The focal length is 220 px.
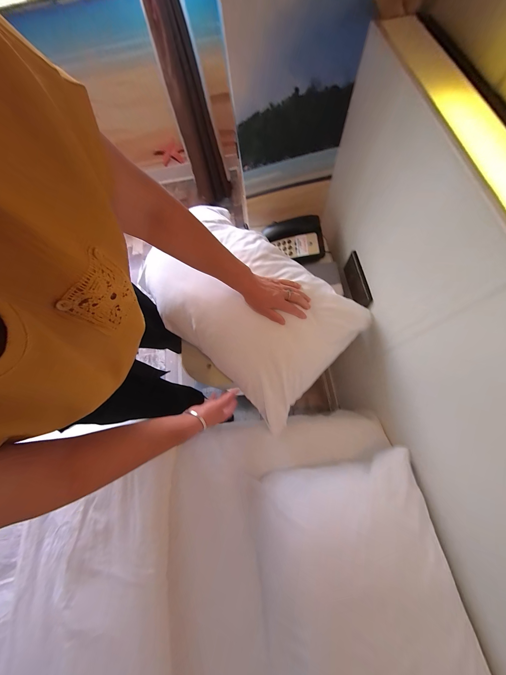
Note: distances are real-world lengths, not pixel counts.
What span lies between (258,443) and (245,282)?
473 mm

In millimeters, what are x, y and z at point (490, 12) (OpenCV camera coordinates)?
(439, -602, 410)

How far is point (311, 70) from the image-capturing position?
55.0 centimetres

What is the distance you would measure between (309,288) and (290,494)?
0.49 meters

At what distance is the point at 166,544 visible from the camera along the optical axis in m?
0.56

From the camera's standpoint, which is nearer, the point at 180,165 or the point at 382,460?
the point at 382,460

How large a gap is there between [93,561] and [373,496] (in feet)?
2.27

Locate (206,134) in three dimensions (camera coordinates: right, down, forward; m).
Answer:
(-0.274, -1.197, 1.308)

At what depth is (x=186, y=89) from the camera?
1121 mm

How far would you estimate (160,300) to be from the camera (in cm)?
61.5

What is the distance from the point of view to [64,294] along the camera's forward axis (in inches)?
8.76

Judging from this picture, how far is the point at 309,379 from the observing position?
22.15 inches

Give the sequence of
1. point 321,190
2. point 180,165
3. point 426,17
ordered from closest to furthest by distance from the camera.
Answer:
point 426,17
point 321,190
point 180,165

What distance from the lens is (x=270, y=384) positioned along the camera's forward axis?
549 mm

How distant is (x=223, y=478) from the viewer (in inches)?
23.70

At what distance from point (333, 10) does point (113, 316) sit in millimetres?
759

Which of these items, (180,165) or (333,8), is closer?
(333,8)

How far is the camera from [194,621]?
51.2 cm

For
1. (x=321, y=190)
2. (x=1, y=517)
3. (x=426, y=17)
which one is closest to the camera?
(x=1, y=517)

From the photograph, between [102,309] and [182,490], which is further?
[182,490]

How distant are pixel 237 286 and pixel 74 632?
0.87 m

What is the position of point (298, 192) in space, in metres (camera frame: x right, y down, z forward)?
(0.168, -0.534, 0.818)

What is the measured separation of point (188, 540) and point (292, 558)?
0.28 m
